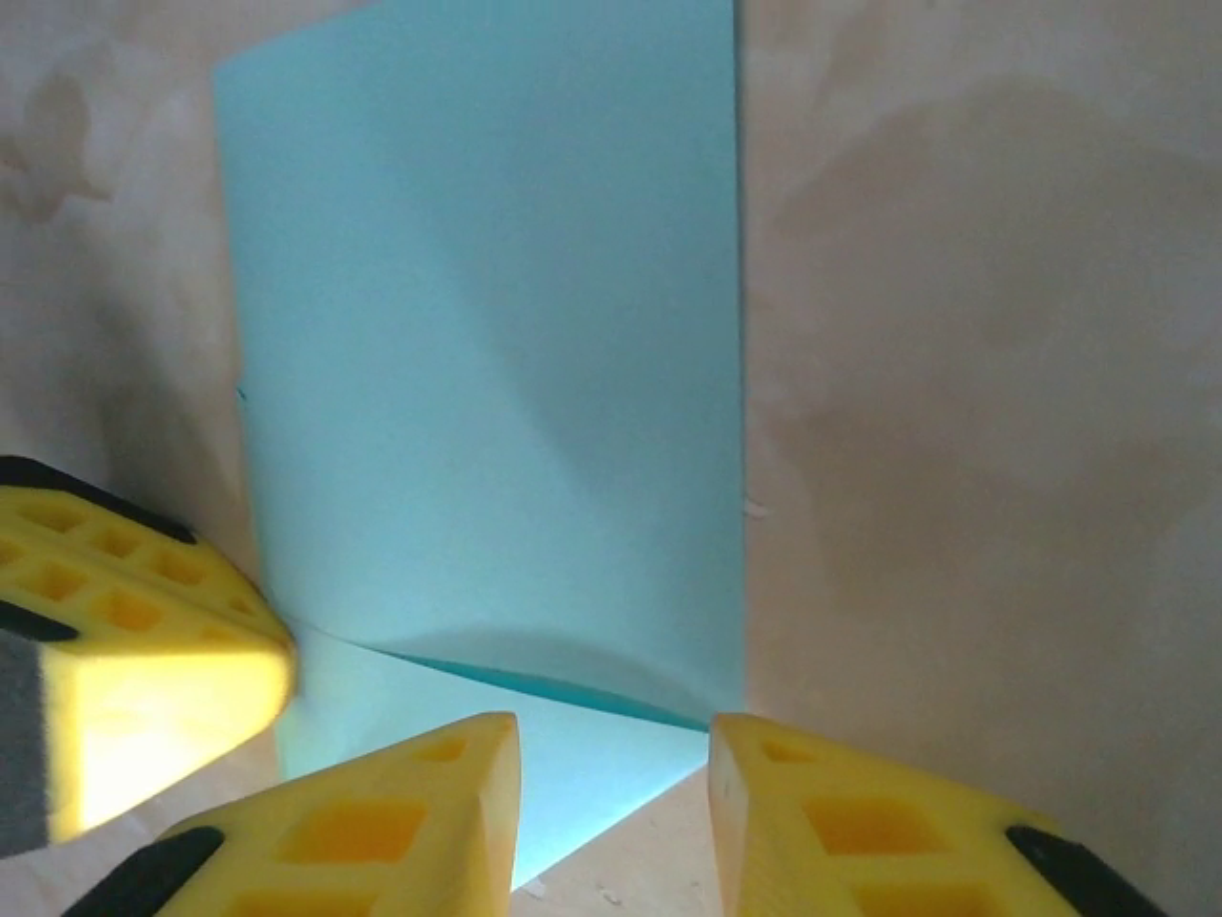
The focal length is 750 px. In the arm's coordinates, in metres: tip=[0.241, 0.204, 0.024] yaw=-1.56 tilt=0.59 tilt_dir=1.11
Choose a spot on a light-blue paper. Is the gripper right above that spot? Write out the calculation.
Light-blue paper: at (482, 195)
Where the gripper would land: (673, 696)
Offset right in the image ≈ -0.030 m
Offset up in the image ≈ 0.070 m
Image right, in the arm's axes = (cos(yaw), sin(yaw)) = (cos(-1.56), sin(-1.56)) = (0.011, -1.000)
Image up, in the arm's axes = (-sin(yaw), cos(yaw)) = (1.000, 0.011)
Move = offset right × image right + offset up × image up = -0.030 × (0.011, -1.000) + 0.070 × (1.000, 0.011) = (0.070, 0.031) m
Goal = tip + move = (0.241, 0.204) + (0.070, 0.031) = (0.311, 0.235) m
Distance to move = √(0.070² + 0.031²) = 0.077 m
Lined up (within 0.02 m)? 0.077 ≥ 0.02, so no
